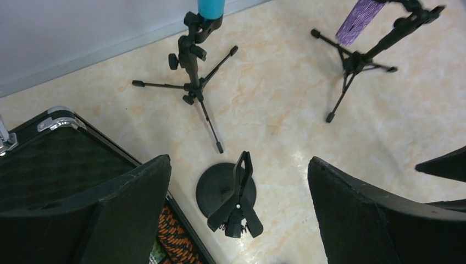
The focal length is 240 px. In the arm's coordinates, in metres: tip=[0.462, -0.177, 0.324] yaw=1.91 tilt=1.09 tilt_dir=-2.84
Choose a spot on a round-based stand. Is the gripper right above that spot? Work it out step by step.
Round-based stand: at (216, 183)
Spot straight below the gripper: (230, 170)
Error right in the image ≈ -0.017 m
Error up in the image ≈ -0.011 m
Image right, in the arm's axes = (cos(yaw), sin(yaw)) = (cos(1.91), sin(1.91)) = (-0.333, 0.943)
Image up, in the arm's axes = (-sin(yaw), cos(yaw)) = (-0.943, -0.333)
Move = error right * image right + error up * image up = -0.017 * (-0.333, 0.943) + (-0.011) * (-0.943, -0.333) = (0.016, -0.012) m
Goal = tip + move = (0.462, -0.177) + (0.016, -0.012) = (0.478, -0.189) m
Length of the move = sqrt(0.016^2 + (-0.012)^2) = 0.02000 m
Lined up (within 0.02 m)? 0.02000 >= 0.02, so no
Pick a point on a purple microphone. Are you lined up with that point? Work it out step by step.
Purple microphone: at (351, 25)
Spot straight below the gripper: (230, 170)
Error right in the image ≈ 0.216 m
Error up in the image ≈ 0.262 m
Image right, in the arm's axes = (cos(yaw), sin(yaw)) = (cos(1.91), sin(1.91)) = (-0.333, 0.943)
Image up, in the arm's axes = (-sin(yaw), cos(yaw)) = (-0.943, -0.333)
Move = error right * image right + error up * image up = 0.216 * (-0.333, 0.943) + 0.262 * (-0.943, -0.333) = (-0.319, 0.116) m
Goal = tip + move = (0.462, -0.177) + (-0.319, 0.116) = (0.143, -0.061) m
Length of the move = sqrt((-0.319)^2 + 0.116^2) = 0.339 m
Lined up (within 0.02 m)? 0.339 >= 0.02, so no
